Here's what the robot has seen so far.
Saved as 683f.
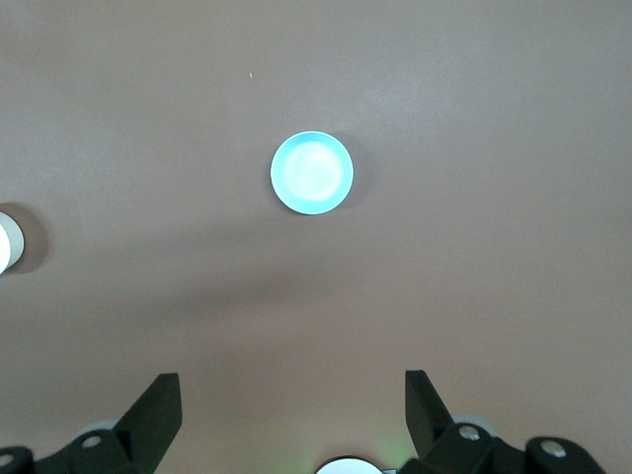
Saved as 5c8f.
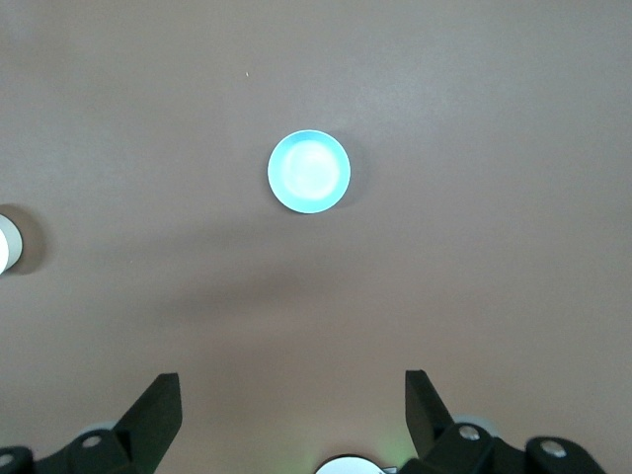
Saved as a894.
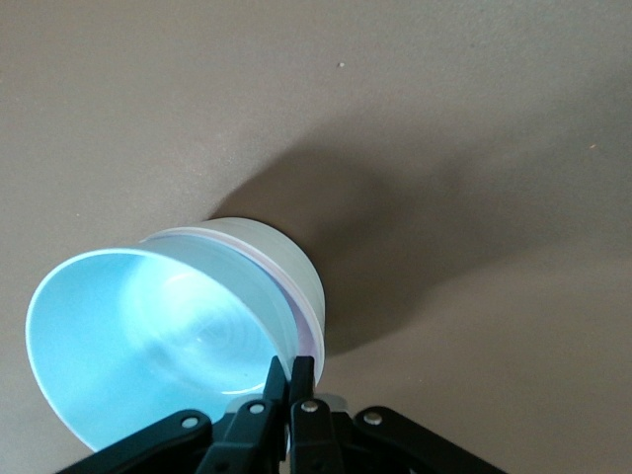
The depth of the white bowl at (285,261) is 18 centimeters.
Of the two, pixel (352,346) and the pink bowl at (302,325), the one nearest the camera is the pink bowl at (302,325).
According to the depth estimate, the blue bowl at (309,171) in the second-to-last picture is 59 centimeters from the camera.
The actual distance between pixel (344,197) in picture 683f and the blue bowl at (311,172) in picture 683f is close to 7 centimeters.
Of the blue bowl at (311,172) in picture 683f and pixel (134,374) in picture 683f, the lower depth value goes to the blue bowl at (311,172) in picture 683f.
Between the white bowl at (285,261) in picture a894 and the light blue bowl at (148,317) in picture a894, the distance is 8 centimeters.
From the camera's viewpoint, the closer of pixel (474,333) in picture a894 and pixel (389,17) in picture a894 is pixel (389,17) in picture a894.
